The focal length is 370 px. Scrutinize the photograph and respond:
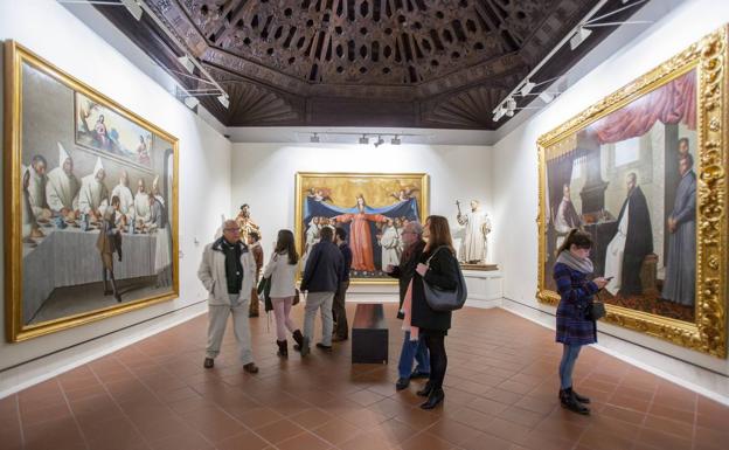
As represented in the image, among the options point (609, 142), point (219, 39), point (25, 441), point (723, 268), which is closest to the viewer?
point (25, 441)

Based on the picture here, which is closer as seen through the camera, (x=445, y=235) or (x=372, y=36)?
(x=445, y=235)

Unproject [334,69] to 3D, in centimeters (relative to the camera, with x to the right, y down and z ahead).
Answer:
(-77, -401, 967)

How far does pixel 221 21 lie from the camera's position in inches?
307

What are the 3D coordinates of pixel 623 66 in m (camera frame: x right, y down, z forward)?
(3.56, -2.19, 5.16)

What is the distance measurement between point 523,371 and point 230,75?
8.52 meters

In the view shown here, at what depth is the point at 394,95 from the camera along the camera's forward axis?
33.1ft

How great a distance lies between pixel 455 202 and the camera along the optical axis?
10.3 metres

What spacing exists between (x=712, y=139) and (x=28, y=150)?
22.7ft

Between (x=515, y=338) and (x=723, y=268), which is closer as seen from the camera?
(x=723, y=268)

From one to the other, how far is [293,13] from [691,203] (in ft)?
27.1

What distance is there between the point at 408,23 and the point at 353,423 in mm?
8683

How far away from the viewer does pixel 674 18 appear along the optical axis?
14.3 feet

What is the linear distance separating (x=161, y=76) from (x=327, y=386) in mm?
5817

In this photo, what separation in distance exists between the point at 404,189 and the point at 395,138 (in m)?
1.42

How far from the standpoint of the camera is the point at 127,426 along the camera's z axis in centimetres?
306

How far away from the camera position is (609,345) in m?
5.32

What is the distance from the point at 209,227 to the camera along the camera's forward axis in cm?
871

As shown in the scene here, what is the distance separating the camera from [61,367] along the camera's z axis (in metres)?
4.32

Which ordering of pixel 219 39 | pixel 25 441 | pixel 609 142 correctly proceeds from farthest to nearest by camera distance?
pixel 219 39
pixel 609 142
pixel 25 441

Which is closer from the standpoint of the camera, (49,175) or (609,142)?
(49,175)

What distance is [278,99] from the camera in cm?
981

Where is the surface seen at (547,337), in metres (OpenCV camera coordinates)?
(3.04, 1.87, 6.23)
